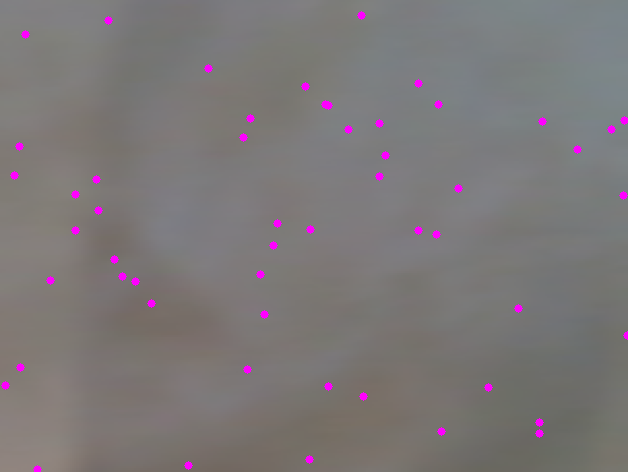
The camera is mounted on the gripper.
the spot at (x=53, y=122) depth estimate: 5 inches
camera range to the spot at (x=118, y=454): 5 inches
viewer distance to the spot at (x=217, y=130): 5 inches
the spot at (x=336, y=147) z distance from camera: 5 inches
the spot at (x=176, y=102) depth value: 5 inches
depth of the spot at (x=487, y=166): 5 inches
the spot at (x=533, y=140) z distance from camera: 5 inches
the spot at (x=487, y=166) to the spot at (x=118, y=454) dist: 2 inches
